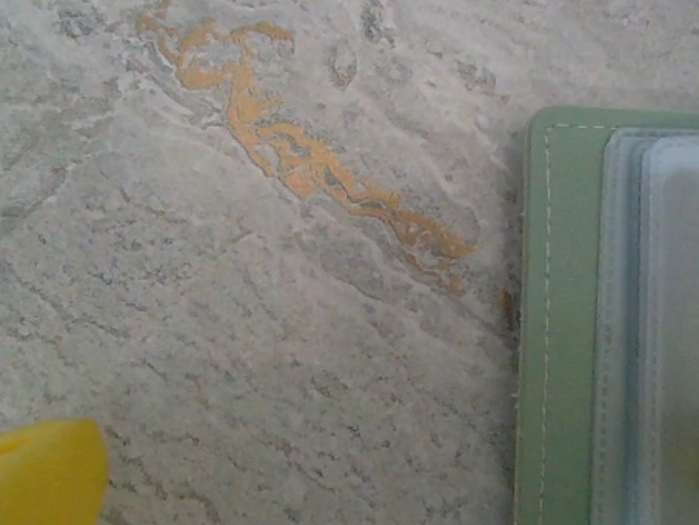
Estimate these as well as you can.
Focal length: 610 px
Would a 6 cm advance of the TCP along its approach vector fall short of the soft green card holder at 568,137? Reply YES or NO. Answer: NO.
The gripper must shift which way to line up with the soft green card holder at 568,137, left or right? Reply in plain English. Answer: The soft green card holder at 568,137? right.
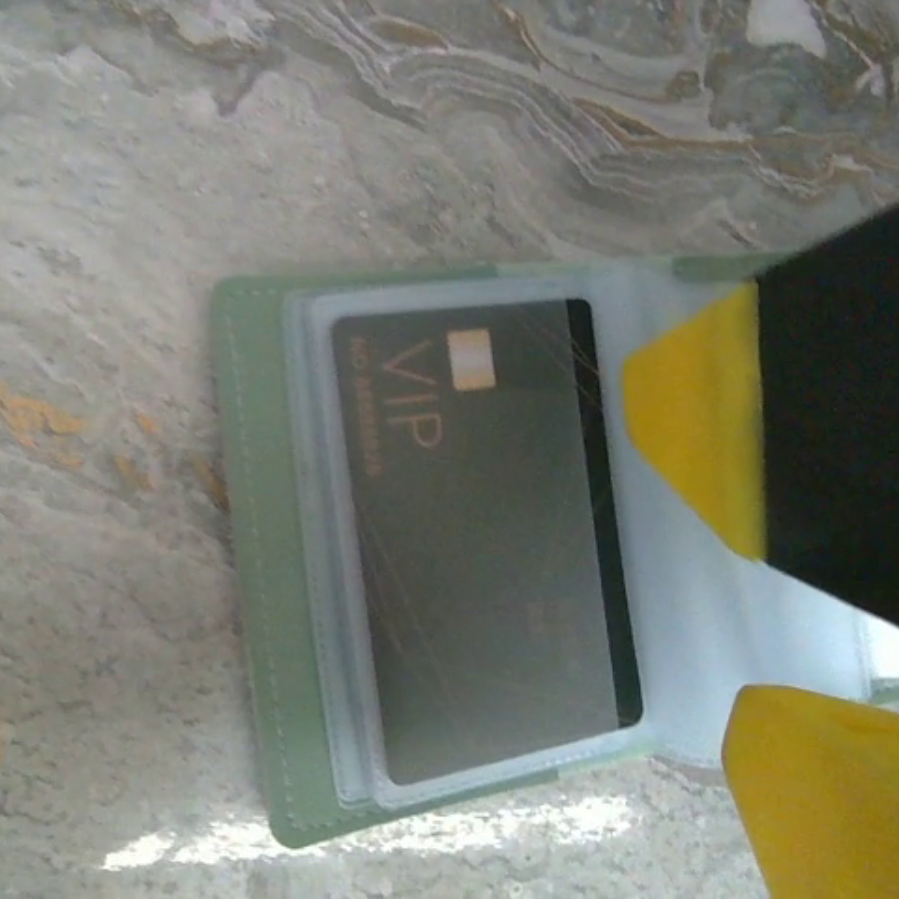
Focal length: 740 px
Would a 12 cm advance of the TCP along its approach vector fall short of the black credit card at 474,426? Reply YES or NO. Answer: NO.
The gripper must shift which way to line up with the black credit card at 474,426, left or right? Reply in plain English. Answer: The black credit card at 474,426? right.
